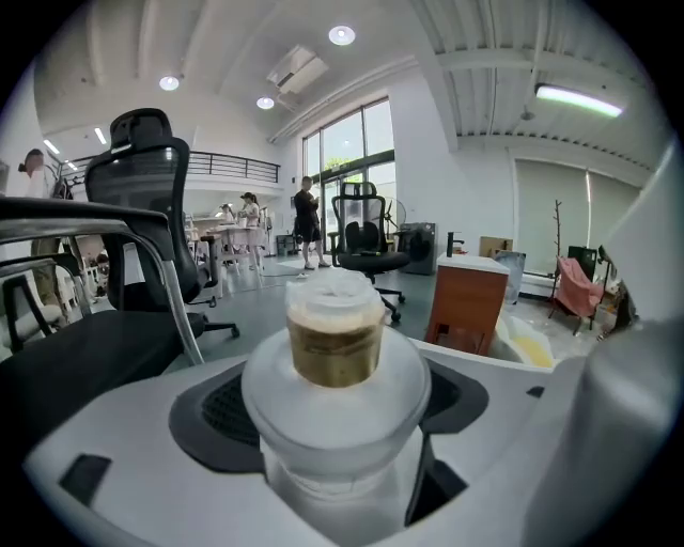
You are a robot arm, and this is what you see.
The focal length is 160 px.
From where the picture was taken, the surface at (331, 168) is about 4325 millimeters away.
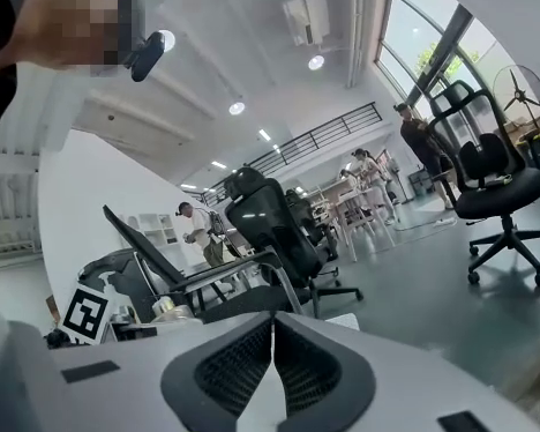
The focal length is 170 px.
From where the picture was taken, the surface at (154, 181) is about 3342 millimeters away.
